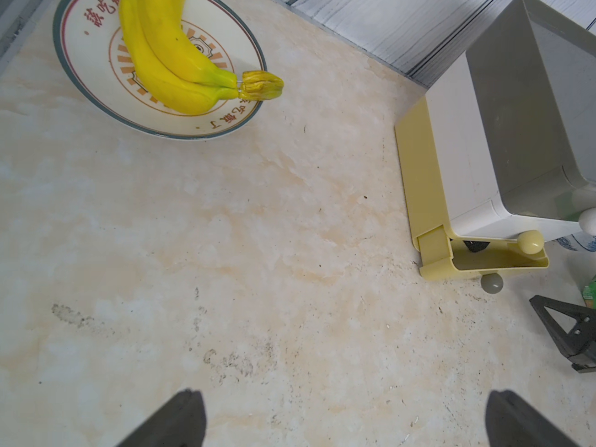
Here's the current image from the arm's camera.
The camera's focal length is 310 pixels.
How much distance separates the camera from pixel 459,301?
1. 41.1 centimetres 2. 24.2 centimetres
1
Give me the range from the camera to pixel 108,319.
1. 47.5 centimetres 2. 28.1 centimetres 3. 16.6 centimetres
2
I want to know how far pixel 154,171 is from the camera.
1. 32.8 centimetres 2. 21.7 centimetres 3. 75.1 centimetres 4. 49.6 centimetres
1
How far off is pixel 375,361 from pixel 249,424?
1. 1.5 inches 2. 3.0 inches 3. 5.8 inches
3
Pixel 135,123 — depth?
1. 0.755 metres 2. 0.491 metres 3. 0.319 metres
3
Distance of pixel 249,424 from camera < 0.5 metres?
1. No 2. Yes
2
